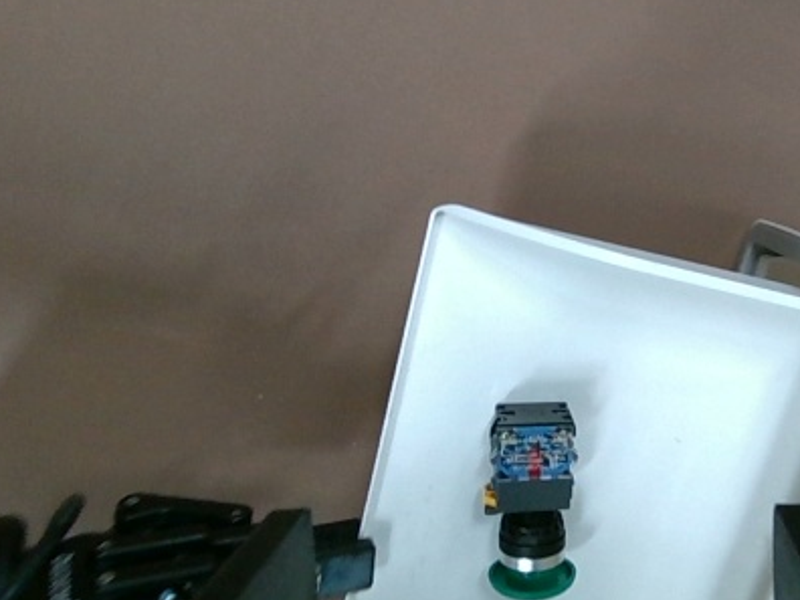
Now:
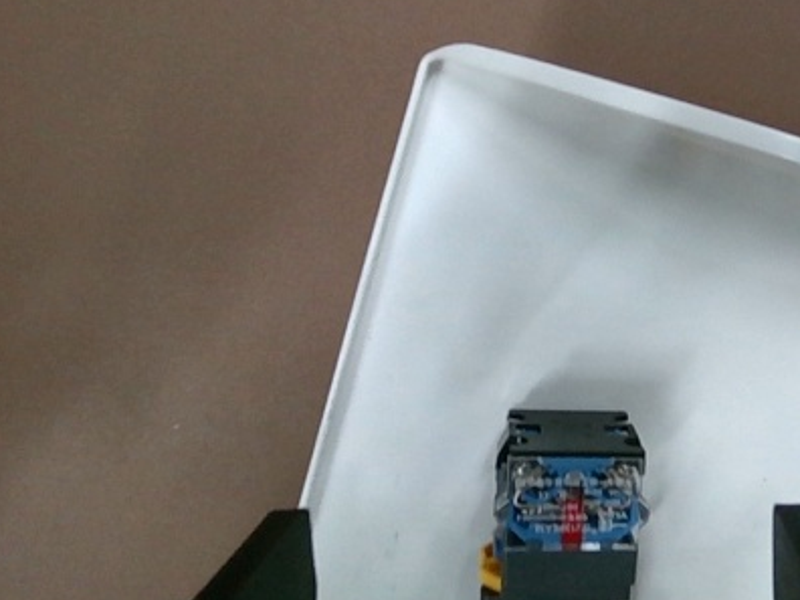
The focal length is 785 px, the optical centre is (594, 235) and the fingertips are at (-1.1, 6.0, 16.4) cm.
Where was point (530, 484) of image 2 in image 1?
[509, 443]
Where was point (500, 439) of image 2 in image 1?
[491, 421]
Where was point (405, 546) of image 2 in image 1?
[436, 492]
